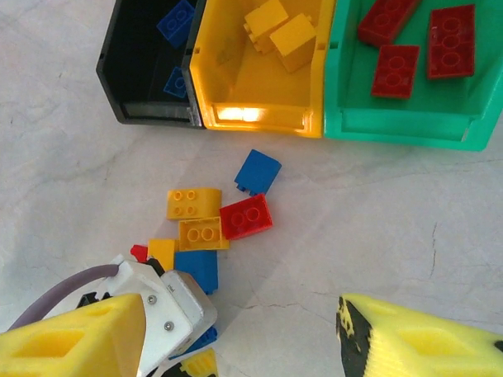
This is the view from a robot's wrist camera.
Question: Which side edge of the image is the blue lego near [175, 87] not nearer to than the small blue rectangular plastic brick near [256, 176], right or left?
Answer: right

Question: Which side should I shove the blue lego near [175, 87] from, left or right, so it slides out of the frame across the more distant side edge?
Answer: left

